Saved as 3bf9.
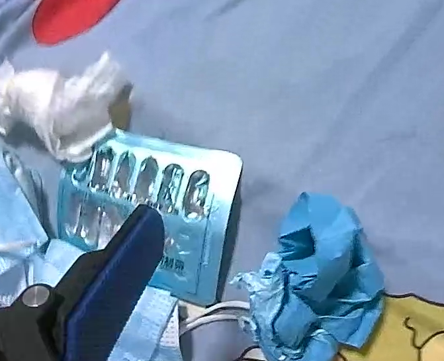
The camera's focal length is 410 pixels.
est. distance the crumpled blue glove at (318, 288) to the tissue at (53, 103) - 6in
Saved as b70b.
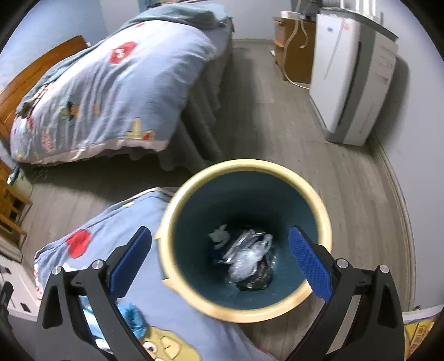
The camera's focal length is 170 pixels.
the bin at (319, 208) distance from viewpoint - 9in
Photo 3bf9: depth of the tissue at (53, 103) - 8in
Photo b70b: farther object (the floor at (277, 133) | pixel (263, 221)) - the floor at (277, 133)
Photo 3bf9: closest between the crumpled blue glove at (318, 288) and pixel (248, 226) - the crumpled blue glove at (318, 288)
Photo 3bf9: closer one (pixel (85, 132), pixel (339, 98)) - pixel (339, 98)
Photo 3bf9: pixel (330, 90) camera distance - 7in
